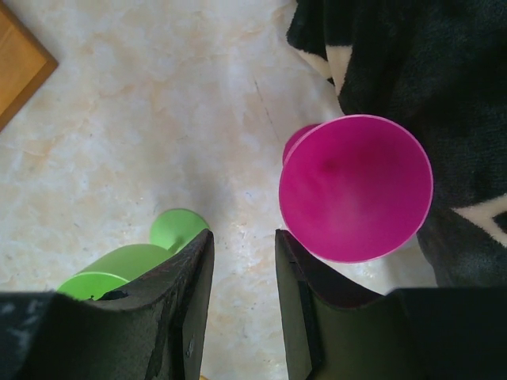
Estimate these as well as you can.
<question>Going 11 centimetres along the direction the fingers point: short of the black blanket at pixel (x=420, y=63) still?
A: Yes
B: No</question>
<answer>B</answer>
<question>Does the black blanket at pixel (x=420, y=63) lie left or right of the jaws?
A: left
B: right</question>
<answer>B</answer>
